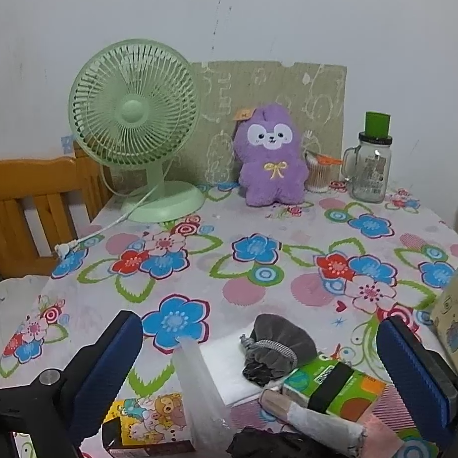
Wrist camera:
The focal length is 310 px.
Width of the grey drawstring pouch greater than 9cm?
no
Which of these two is further from the camera: the white-wrapped roll, the floral tabletop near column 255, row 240?
floral tabletop
Would you say the grey drawstring pouch or the purple plush toy is farther from the camera?
purple plush toy
which one is more distant the green desk fan or the yellow cartoon-printed carton
green desk fan
